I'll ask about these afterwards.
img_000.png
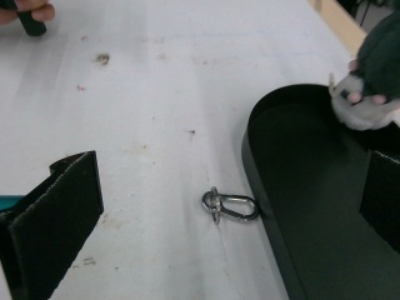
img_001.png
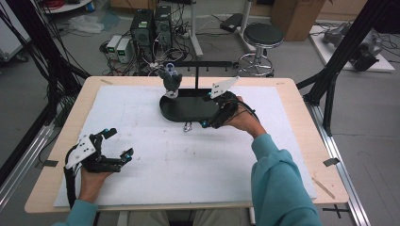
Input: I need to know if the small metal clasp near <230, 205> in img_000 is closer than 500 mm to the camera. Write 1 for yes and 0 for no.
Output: 1
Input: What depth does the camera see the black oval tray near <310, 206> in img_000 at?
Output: ~238 mm
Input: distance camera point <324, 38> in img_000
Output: ~401 mm
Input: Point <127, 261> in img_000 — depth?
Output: ~201 mm
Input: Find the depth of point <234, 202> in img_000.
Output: ~236 mm
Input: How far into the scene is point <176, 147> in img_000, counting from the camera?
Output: ~264 mm
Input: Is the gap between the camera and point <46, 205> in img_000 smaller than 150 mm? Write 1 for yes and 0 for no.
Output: 1
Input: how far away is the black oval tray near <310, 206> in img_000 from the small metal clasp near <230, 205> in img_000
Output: ~71 mm
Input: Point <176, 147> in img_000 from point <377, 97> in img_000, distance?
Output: ~176 mm
